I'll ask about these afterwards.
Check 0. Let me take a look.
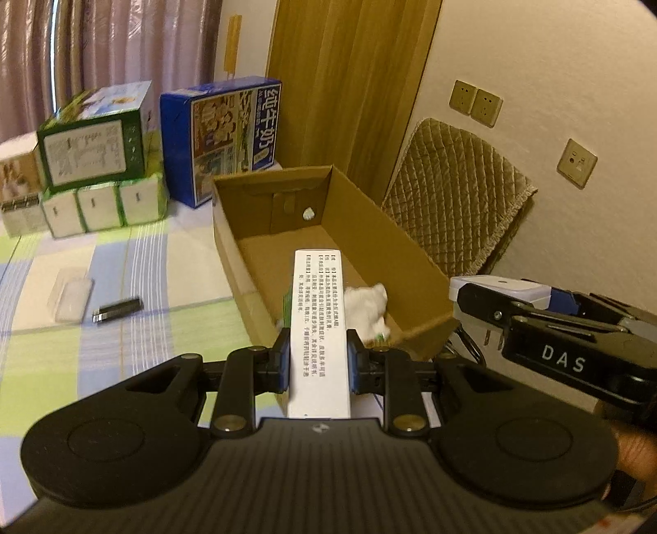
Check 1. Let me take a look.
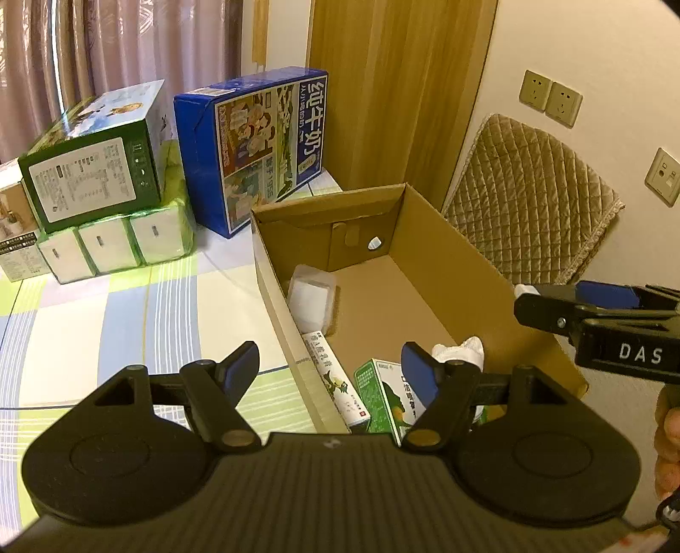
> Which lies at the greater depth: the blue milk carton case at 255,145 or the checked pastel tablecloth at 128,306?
the blue milk carton case
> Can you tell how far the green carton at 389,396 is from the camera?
27.9 cm
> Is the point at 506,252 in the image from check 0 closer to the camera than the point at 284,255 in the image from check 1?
no
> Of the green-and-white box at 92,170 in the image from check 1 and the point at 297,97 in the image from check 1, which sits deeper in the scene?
the point at 297,97 in the image from check 1
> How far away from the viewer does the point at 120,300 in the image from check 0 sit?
38.6 cm
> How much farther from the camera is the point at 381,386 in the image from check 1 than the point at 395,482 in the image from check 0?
24.1 cm
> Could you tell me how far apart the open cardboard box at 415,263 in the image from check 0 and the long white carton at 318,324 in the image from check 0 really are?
27.7 cm
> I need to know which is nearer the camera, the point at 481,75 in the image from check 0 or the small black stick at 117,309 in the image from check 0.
the small black stick at 117,309 in the image from check 0
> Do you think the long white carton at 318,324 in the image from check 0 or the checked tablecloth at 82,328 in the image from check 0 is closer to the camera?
the long white carton
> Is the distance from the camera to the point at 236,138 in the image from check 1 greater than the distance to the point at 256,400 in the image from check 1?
yes
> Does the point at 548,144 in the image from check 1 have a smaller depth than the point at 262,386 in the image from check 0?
no
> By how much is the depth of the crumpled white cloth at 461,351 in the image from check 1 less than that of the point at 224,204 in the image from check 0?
15.3 cm
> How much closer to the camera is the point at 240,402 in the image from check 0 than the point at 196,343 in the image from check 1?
28.6 cm
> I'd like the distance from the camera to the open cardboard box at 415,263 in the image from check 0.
38.6 cm
